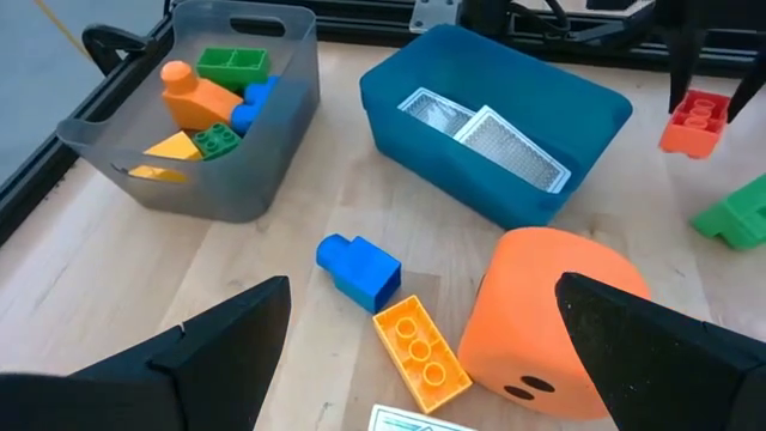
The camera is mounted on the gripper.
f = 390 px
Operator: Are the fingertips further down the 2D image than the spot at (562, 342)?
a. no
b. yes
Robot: a
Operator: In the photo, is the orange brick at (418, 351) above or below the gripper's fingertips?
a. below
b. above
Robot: a
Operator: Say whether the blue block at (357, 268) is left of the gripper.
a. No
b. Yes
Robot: b
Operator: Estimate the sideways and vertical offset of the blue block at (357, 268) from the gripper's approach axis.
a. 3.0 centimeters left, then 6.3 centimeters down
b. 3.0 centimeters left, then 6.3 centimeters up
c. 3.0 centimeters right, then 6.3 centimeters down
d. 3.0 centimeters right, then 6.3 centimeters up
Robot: a
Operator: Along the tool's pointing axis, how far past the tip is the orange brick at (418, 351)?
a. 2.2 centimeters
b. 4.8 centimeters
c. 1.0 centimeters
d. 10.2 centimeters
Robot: d
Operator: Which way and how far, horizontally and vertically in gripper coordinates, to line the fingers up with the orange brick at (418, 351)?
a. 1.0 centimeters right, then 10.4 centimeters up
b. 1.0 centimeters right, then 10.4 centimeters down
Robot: b
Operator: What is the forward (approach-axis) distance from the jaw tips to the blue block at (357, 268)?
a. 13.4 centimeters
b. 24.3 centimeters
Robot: a
